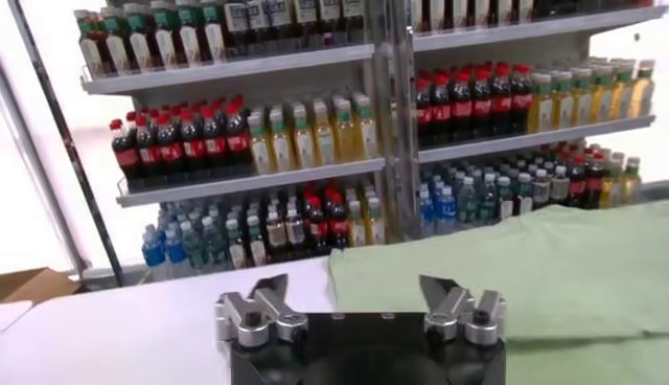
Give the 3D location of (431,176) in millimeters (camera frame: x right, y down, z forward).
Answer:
(380, -86, 1360)

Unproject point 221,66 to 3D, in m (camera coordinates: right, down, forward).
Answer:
(-0.338, -0.391, 1.022)

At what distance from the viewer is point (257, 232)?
3.940 feet

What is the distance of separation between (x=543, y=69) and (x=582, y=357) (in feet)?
4.277

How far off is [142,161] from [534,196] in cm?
136.4

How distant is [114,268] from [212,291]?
0.894 m

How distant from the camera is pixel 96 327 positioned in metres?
0.390

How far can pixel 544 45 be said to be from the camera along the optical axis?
56.42 inches

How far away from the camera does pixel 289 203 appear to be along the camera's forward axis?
1.267 m

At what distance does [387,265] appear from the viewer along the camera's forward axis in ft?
1.432

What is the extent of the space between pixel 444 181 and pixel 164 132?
99.5 centimetres

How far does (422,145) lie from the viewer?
1186 millimetres

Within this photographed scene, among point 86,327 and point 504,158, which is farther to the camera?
point 504,158

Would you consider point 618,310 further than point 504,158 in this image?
No

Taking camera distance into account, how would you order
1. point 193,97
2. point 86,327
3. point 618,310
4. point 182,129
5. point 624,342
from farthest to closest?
point 193,97
point 182,129
point 86,327
point 618,310
point 624,342

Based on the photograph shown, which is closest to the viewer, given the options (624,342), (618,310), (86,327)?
(624,342)

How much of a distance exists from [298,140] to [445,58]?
0.726 meters

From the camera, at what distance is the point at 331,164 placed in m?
1.157

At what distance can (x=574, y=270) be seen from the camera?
0.383 meters

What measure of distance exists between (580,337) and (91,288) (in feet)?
7.370

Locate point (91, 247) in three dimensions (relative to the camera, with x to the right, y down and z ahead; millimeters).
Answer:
(-1294, 261, 1817)

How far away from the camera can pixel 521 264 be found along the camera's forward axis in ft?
1.328

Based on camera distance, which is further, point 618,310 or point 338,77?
point 338,77
